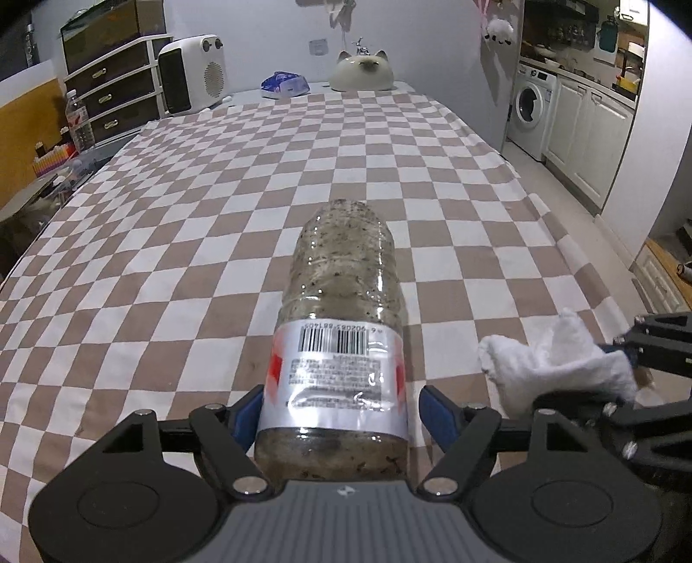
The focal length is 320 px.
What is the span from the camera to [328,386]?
0.11 m

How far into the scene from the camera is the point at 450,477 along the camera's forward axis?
0.209 feet

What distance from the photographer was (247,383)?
18.9 cm

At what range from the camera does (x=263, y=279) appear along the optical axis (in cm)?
24.8

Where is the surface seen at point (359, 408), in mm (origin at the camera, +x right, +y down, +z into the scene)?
(5, 32, 110)

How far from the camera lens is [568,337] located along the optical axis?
142 millimetres

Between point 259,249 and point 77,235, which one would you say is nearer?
point 259,249

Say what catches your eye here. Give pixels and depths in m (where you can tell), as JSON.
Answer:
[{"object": "water bottle", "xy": [80, 121]}, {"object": "blue packet", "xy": [283, 85], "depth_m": 0.664}, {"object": "clear plastic bottle", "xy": [342, 277]}, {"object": "cat-shaped ornament", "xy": [361, 72], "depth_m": 0.666}, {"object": "white heater", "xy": [193, 74], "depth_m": 0.570}, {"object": "checked tablecloth", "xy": [195, 225], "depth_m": 0.306}]

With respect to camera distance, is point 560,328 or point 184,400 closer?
point 560,328

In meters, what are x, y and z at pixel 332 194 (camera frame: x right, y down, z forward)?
(-0.014, -0.131, 0.330)

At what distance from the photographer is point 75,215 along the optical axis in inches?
14.27

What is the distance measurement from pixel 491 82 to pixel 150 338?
3.991ft

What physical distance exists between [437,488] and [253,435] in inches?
3.09

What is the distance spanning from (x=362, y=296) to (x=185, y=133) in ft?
2.17

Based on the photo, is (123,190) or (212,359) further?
(123,190)

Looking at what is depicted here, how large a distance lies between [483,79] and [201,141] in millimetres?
942

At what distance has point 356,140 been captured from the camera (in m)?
0.44

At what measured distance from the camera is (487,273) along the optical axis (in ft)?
0.81
